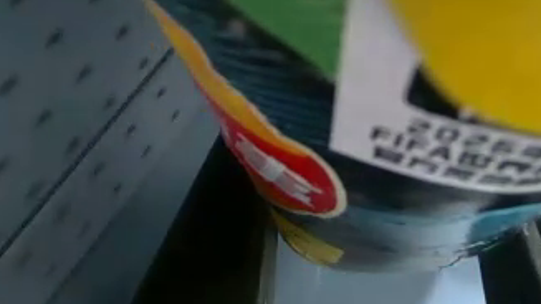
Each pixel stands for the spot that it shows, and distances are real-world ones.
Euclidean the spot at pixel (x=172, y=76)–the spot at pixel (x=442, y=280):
170 millimetres
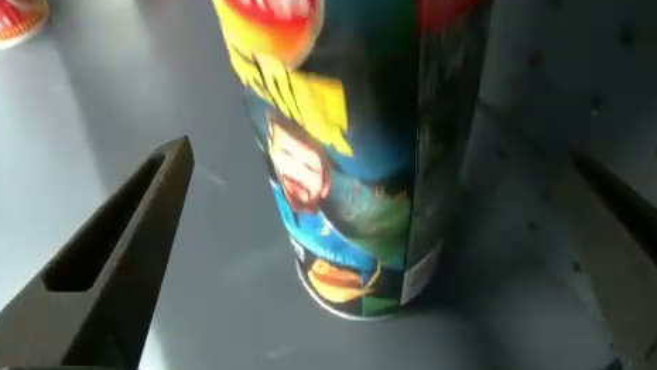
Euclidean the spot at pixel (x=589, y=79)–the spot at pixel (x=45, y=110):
342 millimetres
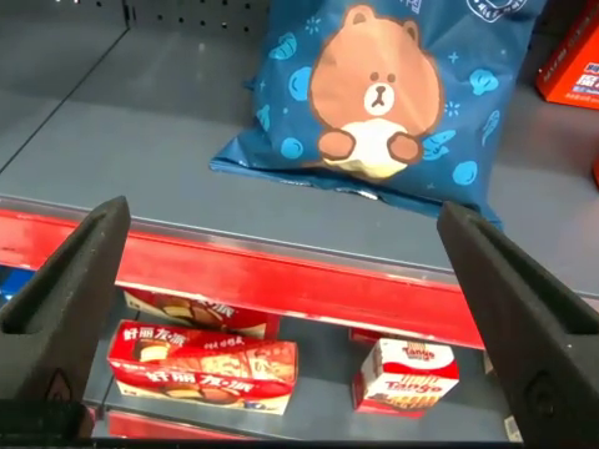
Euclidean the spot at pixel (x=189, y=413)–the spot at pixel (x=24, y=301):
584 millimetres
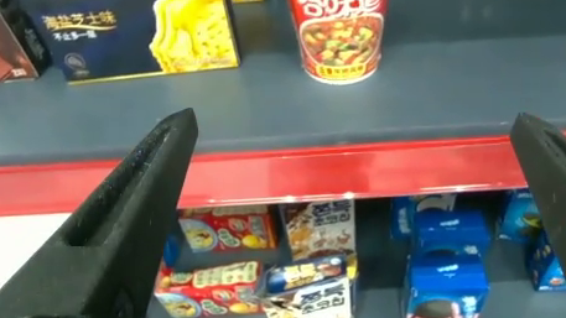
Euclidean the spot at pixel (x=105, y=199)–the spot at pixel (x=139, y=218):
9 millimetres
